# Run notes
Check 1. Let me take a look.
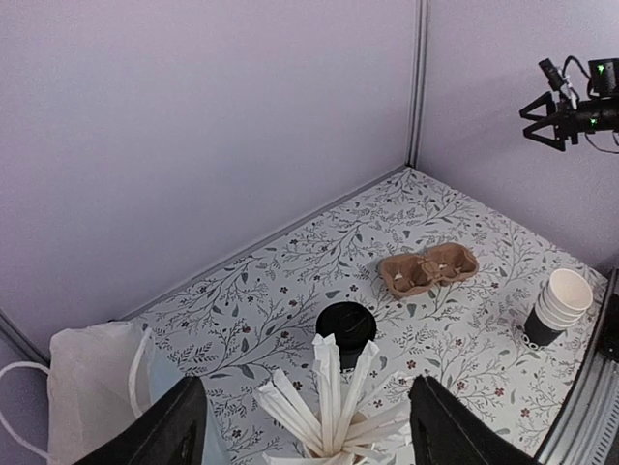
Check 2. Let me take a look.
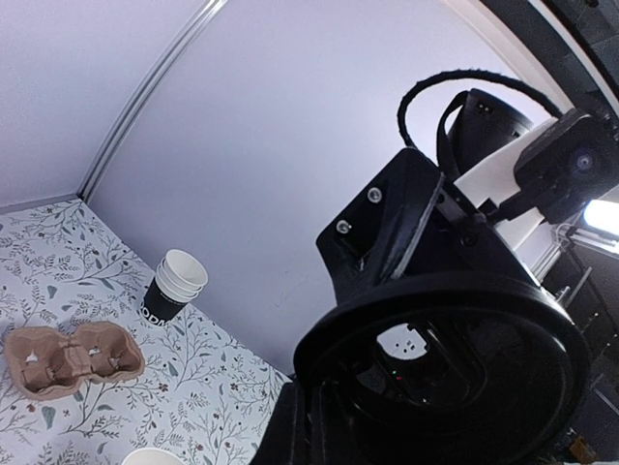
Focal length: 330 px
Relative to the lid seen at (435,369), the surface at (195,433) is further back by 0.34 m.
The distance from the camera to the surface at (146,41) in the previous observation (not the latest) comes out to 0.42 m.
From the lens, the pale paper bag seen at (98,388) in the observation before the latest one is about 0.31 m away.
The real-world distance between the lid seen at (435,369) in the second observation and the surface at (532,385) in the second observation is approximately 0.03 m.
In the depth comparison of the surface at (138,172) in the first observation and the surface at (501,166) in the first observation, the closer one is the surface at (138,172) in the first observation.
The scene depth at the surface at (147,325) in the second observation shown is 0.55 m.
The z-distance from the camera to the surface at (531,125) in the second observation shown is 0.17 m.
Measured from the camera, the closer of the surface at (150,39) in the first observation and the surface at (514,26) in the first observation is the surface at (150,39) in the first observation.
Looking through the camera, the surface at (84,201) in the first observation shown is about 0.48 m away.
